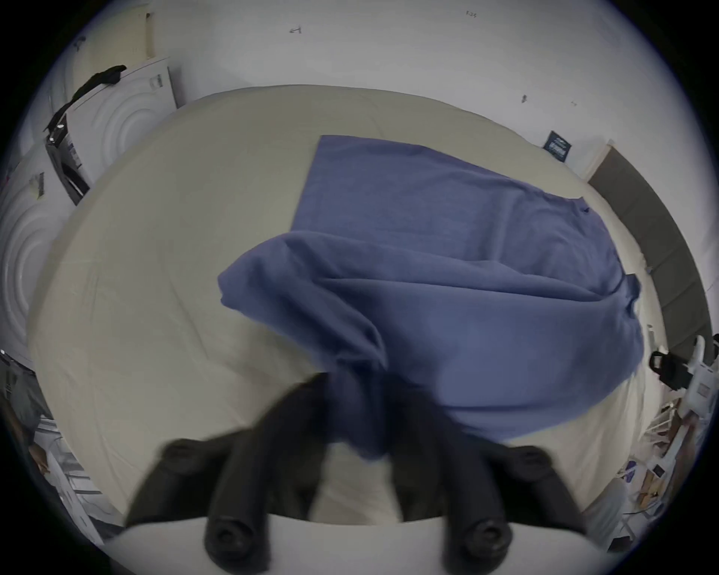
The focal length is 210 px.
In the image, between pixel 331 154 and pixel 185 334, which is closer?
pixel 185 334

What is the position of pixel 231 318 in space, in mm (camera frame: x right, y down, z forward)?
(-83, 19, 120)

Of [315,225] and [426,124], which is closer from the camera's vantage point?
[315,225]

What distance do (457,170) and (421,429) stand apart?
0.884 ft

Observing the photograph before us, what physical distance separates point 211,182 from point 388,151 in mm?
208

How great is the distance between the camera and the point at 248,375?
0.348 feet

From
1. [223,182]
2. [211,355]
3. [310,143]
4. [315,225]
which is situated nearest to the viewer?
[211,355]

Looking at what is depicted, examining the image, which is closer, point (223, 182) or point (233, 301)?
point (233, 301)

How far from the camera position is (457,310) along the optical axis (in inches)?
4.77

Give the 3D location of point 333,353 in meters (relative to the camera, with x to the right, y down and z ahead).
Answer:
(-0.014, 0.034, 0.109)

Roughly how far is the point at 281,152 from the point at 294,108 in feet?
0.756

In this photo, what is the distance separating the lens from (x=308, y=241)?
128 millimetres

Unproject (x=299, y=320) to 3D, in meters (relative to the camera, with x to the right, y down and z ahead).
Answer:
(-0.033, 0.017, 0.111)

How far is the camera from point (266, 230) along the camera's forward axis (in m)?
0.155

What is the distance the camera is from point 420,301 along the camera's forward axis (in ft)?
0.400

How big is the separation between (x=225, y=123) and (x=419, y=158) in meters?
0.389

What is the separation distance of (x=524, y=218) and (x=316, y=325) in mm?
268

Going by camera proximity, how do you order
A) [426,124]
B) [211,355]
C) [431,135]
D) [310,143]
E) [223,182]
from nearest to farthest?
[211,355], [223,182], [310,143], [431,135], [426,124]

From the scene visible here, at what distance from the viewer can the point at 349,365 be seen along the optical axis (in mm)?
106

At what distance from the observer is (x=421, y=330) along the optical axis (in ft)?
0.389

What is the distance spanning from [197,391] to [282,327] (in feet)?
0.236

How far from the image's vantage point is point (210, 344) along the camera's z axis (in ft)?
0.362

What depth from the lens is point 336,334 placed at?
10.9cm
